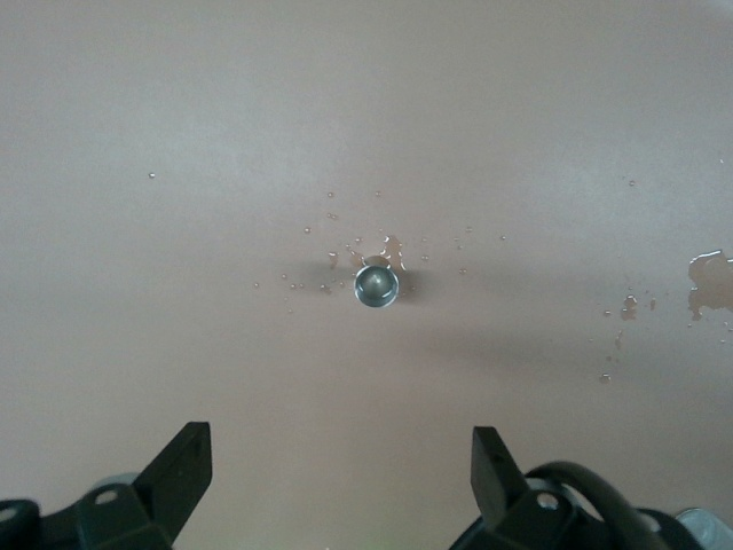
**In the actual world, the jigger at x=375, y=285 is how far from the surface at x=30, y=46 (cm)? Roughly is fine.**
About 53 cm

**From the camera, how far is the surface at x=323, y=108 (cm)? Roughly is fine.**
About 56 cm

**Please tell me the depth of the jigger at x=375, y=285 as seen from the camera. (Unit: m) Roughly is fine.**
About 0.48 m

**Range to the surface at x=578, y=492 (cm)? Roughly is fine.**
About 11 cm

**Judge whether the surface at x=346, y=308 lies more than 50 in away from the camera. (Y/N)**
N

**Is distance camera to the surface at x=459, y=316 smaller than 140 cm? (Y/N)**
Y

